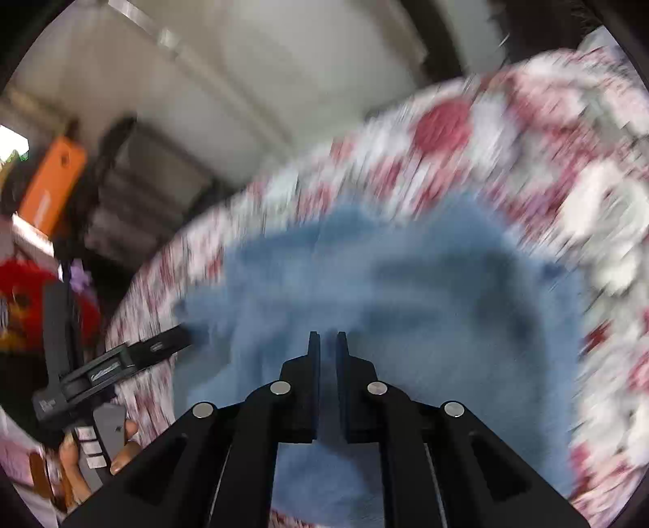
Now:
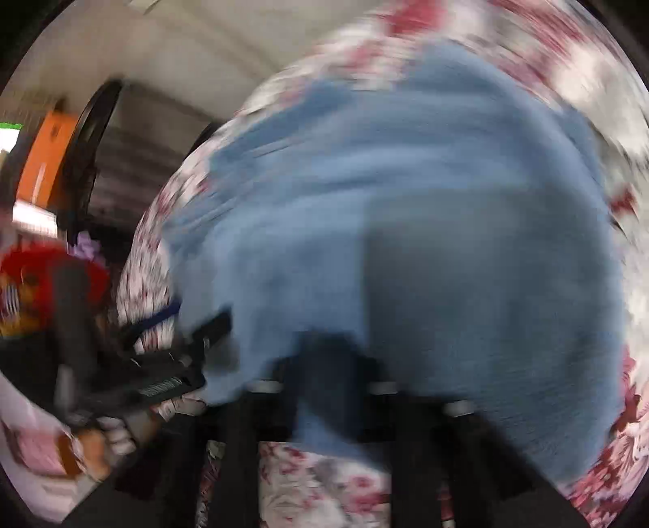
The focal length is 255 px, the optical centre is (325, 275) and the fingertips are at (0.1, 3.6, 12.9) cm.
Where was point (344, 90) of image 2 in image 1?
[365, 215]
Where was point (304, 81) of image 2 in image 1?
[327, 188]
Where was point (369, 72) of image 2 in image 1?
[392, 198]
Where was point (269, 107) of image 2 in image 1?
[288, 203]
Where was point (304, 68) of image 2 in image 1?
[328, 170]
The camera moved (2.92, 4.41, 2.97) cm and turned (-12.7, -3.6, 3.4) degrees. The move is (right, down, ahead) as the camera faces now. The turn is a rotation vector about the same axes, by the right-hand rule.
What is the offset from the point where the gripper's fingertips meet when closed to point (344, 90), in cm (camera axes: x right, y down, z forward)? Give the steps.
Same point in image 1: (365, 215)
Lens distortion: too large to triangulate
Depth by eye ~ 14.7 cm
Right of the camera ~ 1.3 cm
Down from the camera ~ -13.3 cm
From the fingertips = (right, down, depth) - fingertips = (1.3, -13.3, 14.7) - (0.1, 3.6, 12.9) = (1.2, -16.9, 1.8) cm
Between the fingers? no
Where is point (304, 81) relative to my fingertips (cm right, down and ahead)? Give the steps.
Same point in image 1: (327, 188)
Lens distortion: too large to triangulate
Depth by eye ~ 18.6 cm
Right of the camera ~ -2.0 cm
Down from the camera ~ -18.1 cm
From the fingertips = (right, down, depth) - fingertips = (-2.0, -18.1, 18.6) - (0.1, 3.6, 12.9) = (-2.1, -21.7, 5.7) cm
Between the fingers? no
